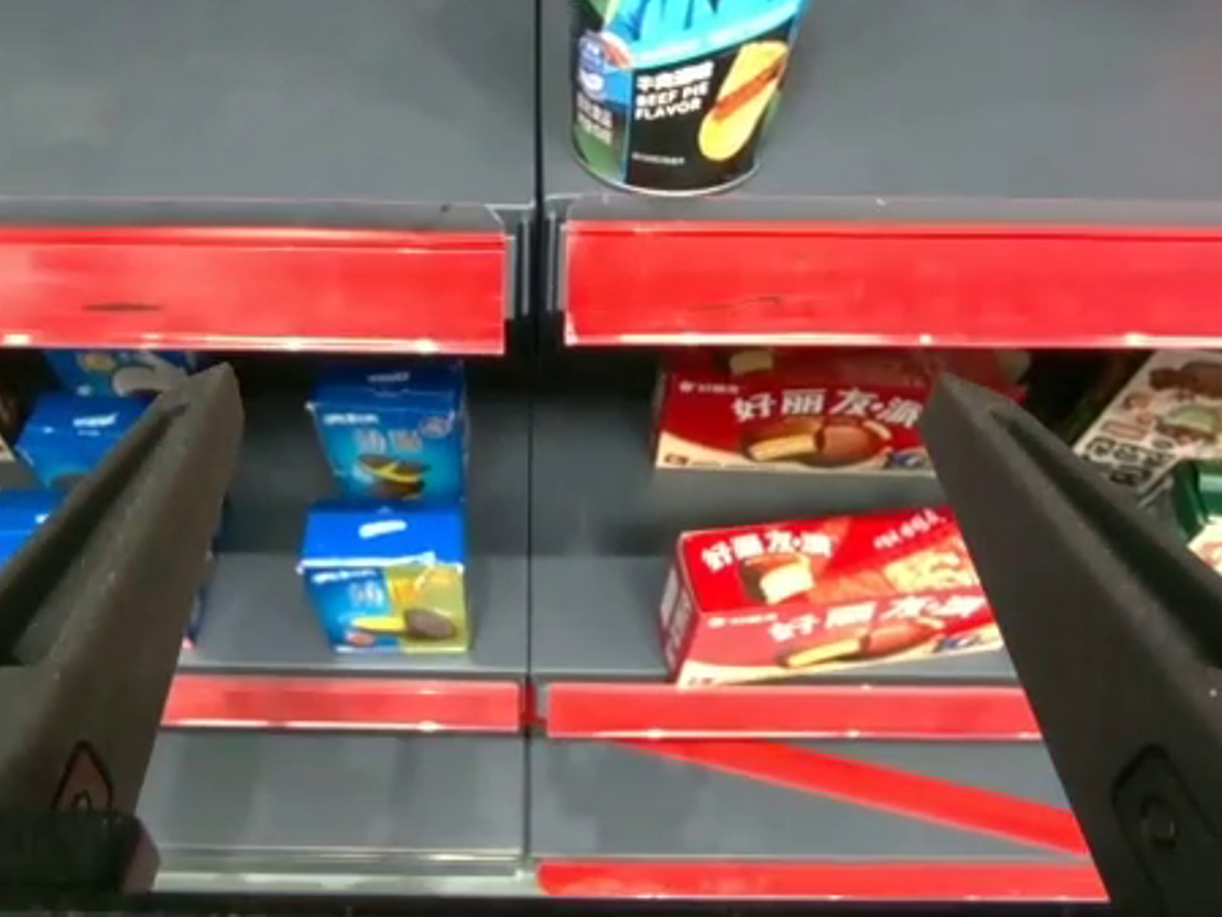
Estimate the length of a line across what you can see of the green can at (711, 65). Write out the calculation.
Real size ~ 6.6 cm
Edges: (572, 65), (787, 65)
Size in the image = 787 - 572 = 215 px
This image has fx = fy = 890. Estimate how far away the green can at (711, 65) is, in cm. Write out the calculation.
Depth = focal length * real size / size in the image = 890 * 6.6 / 215 = 27.3 cm
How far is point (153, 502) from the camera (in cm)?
9.3
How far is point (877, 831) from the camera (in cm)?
82.5
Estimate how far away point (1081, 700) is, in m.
0.089
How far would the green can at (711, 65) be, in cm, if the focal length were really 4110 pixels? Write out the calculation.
Depth = focal length * real size / size in the image = 4110 * 6.6 / 215 = 126.2 cm
